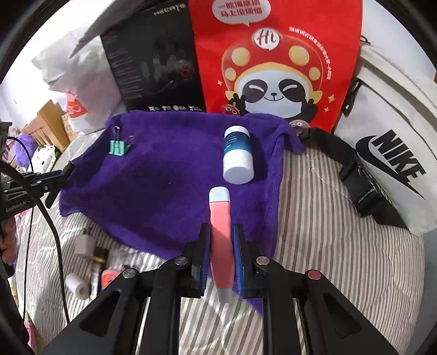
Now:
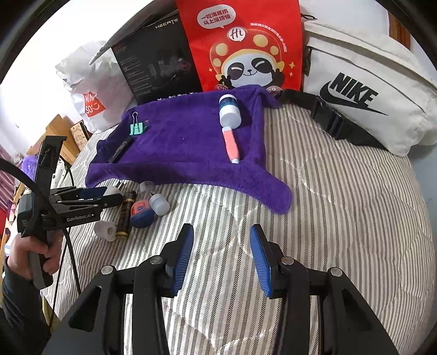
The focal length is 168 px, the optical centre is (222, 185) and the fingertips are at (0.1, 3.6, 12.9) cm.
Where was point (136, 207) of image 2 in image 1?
[107, 279]
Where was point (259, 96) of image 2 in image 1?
[282, 137]
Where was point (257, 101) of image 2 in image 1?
[278, 145]
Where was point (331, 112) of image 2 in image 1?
[369, 186]
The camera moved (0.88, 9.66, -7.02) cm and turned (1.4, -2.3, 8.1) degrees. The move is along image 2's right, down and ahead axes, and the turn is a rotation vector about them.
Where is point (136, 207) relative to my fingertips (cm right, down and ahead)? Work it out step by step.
Match in image 1: (107, 279)
Lens distortion: too large to triangulate
Depth ≈ 20.9 cm
Right of the camera ≈ -11.8 cm
Down from the camera ≈ 3.1 cm
Offset = (right, down, depth) - fingertips = (-11.8, 3.1, 20.9) - (0.1, 3.6, 12.9) = (-11.9, -0.5, 8.0) cm
Is that point where the fingertips would close? no
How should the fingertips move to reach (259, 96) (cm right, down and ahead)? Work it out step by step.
Match in image 1: (282, 137)
Lens distortion: too large to triangulate
Depth ≈ 27.3 cm
Right of the camera ≈ 6.9 cm
Down from the camera ≈ -16.5 cm
Offset = (right, down, depth) - fingertips = (6.9, -16.5, 27.3) - (0.1, 3.6, 12.9) = (6.8, -20.1, 14.4) cm
Is that point where the fingertips would close? no
